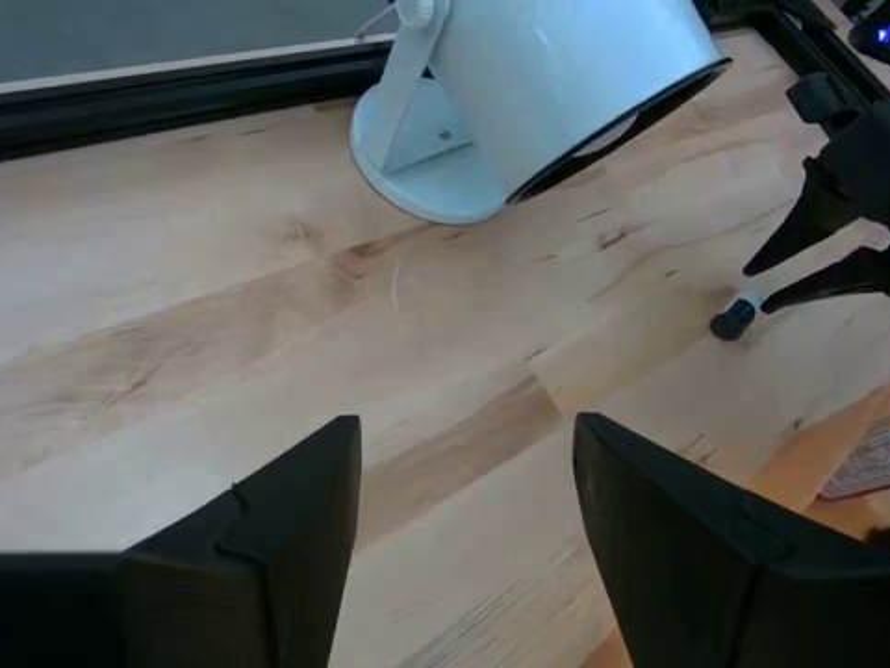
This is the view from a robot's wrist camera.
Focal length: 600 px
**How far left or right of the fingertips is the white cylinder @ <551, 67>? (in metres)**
The arm's lateral step to align the jaws with the white cylinder @ <551, 67> is 0.040 metres right.

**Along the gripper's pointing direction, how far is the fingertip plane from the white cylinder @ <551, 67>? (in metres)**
Looking down the gripper's axis, the fingertips are behind the white cylinder @ <551, 67> by 0.152 metres.

